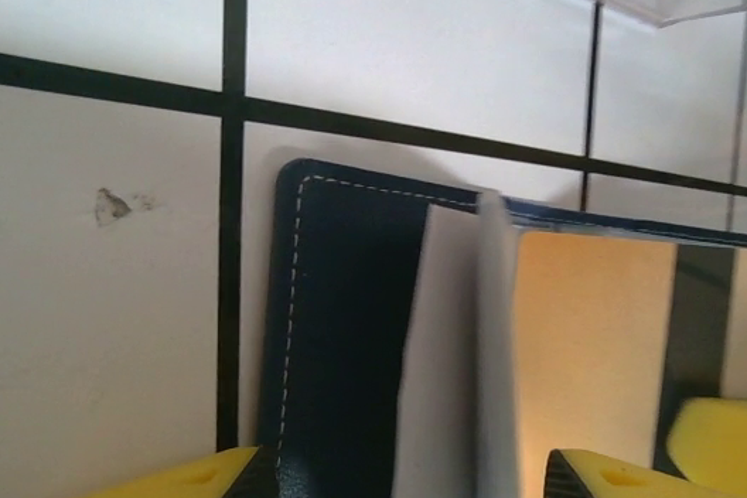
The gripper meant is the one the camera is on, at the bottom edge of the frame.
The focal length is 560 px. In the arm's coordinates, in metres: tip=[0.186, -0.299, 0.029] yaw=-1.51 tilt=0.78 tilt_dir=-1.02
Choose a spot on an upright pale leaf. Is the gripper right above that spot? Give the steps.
Upright pale leaf: pixel (497, 409)
Spot straight below the gripper: (343, 438)
Error right in the image ~ 0.028 m
Error up in the image ~ 0.002 m
Image right, in the arm's axes = (cos(yaw), sin(yaw)) = (cos(-1.51), sin(-1.51)) = (0.061, -0.998)
Image up, in the arm's axes = (-sin(yaw), cos(yaw)) = (0.998, 0.061)
Move = error right * image right + error up * image up = 0.028 * (0.061, -0.998) + 0.002 * (0.998, 0.061) = (0.004, -0.028) m
New position = tip + move = (0.186, -0.299) + (0.004, -0.028) = (0.190, -0.327) m
Distance to move = sqrt(0.004**2 + (-0.028)**2) = 0.028 m
Lined up (within 0.02 m)? 0.028 >= 0.02, so no
